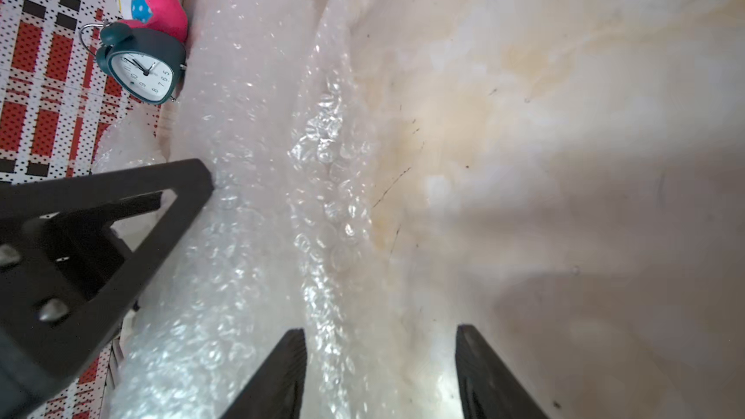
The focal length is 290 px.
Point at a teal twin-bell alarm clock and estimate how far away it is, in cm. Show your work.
Pixel: (141, 55)
Edges: (116, 80), (144, 28)
Size in pixels = √((144 − 116)² + (80 − 28)²) = 59 px
Physical size ≈ 7.9 cm
Distance from the camera = focal length × physical size ÷ size in pixels = 290 × 7.9 ÷ 59 = 38.8 cm
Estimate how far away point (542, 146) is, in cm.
10.6
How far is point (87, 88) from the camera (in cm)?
50.6
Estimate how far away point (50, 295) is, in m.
0.10
